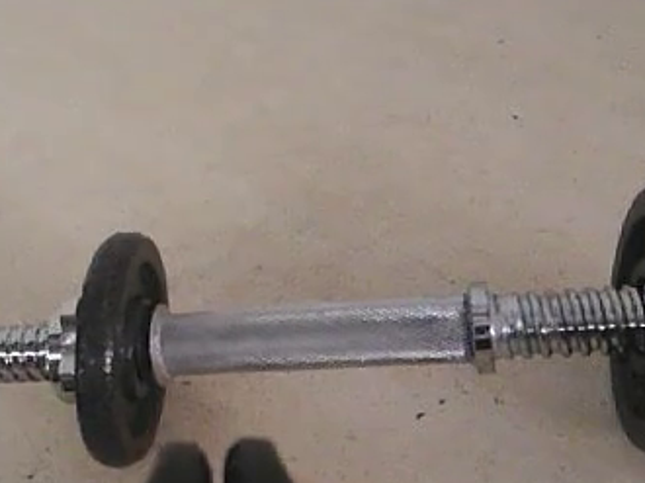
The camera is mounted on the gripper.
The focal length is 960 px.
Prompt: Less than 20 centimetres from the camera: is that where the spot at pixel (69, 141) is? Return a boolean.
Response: false

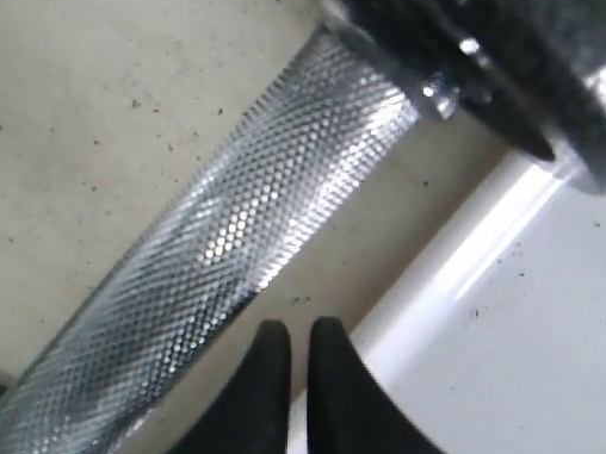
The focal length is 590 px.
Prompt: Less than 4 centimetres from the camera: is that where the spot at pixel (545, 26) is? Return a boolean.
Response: false

